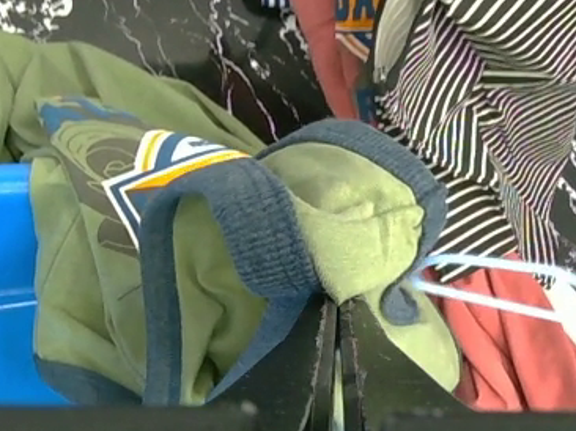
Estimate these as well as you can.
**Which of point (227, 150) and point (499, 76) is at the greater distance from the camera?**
Point (499, 76)

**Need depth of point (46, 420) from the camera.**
0.035 m

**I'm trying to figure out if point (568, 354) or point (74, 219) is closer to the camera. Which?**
Point (74, 219)

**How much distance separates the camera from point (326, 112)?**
0.526 m

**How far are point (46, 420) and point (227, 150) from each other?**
0.287 m

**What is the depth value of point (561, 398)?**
0.432 m

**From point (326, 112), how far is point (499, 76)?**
0.158 m

